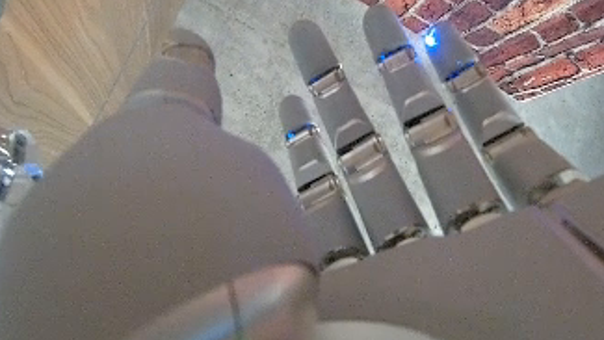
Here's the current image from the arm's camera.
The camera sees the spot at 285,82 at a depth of 959 mm.
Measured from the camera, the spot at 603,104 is 1261 mm away.
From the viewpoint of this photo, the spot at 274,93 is 950 mm away.
